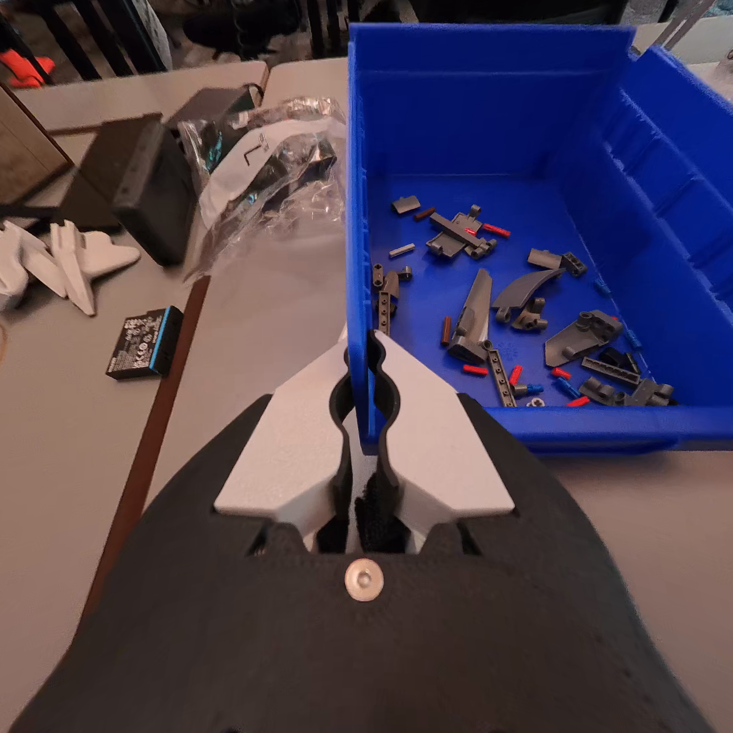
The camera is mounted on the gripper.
Range to the blue bin @ (x=476, y=119)? Use m. No need to be exact.
Answer:
0.26
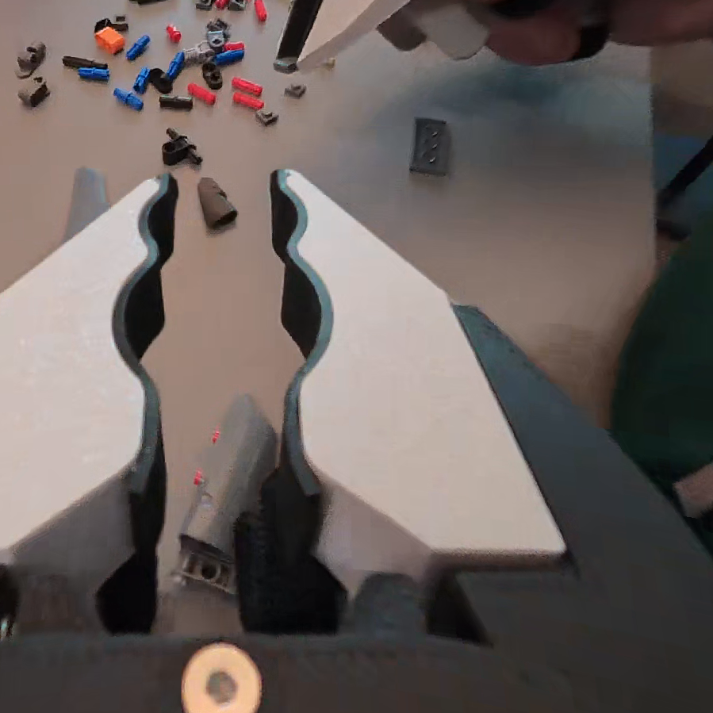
Range to the spot at (x=566, y=167)? Use m. No need to be exact.
Answer:
0.30
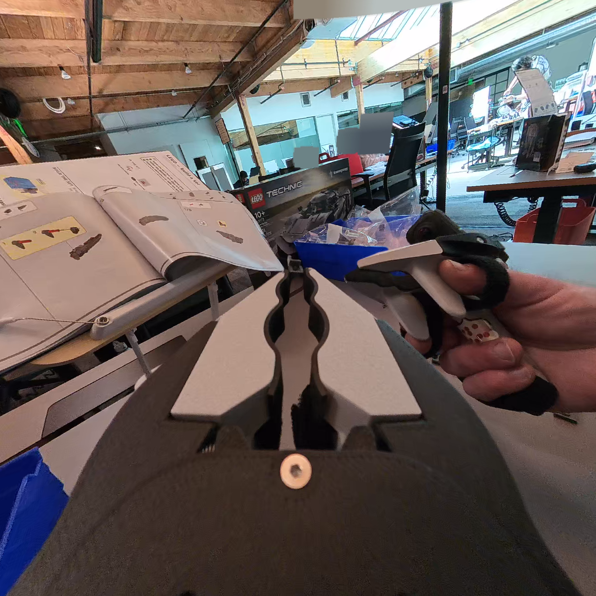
Range to the open instruction booklet @ (x=129, y=241)? Use m. No need to be exact.
Answer:
0.35
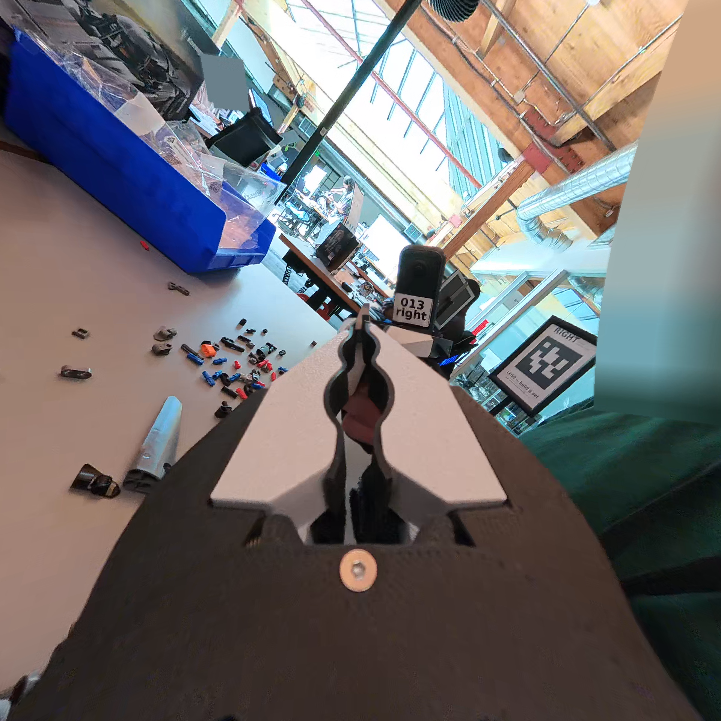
Range to the silver panel @ (x=160, y=441)? Use m. No need to be exact.
Answer:
0.20
